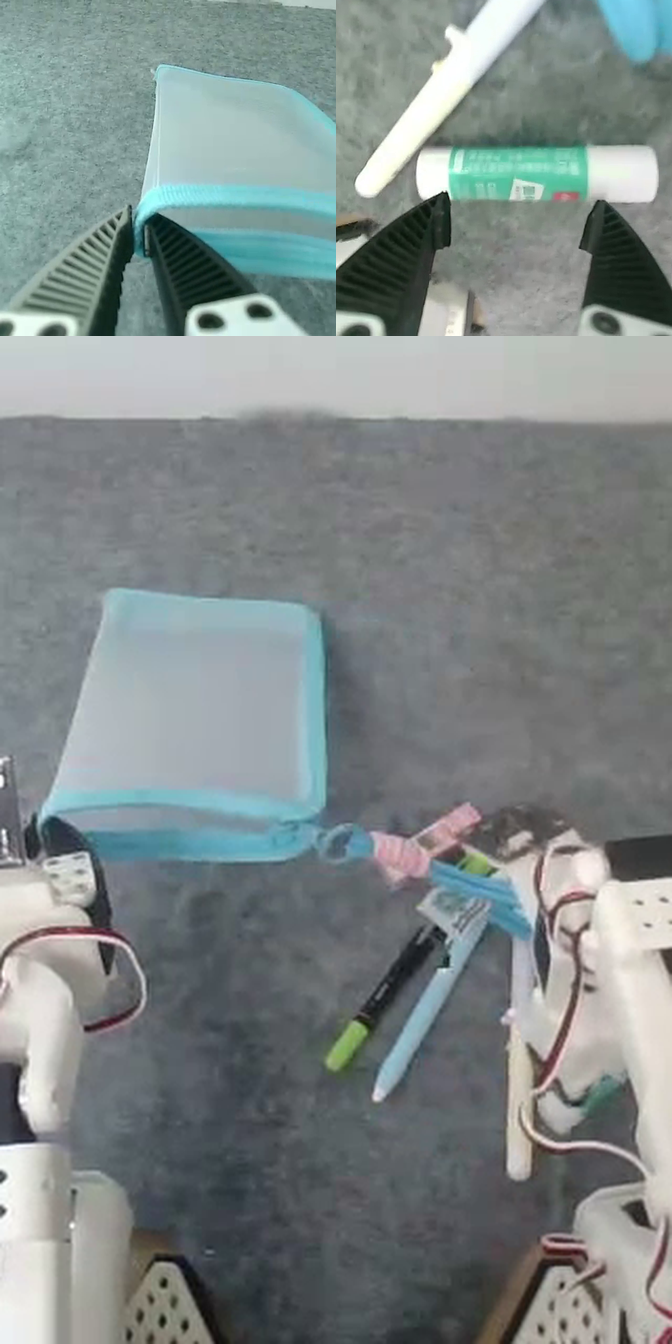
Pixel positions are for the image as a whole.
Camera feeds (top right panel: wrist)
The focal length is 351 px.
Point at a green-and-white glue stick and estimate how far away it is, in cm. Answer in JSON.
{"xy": [535, 172], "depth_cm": 13.6}
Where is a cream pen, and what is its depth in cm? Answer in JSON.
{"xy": [457, 80], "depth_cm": 12.0}
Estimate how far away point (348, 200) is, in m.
0.176
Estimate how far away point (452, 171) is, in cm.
14.2
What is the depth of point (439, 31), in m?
0.119
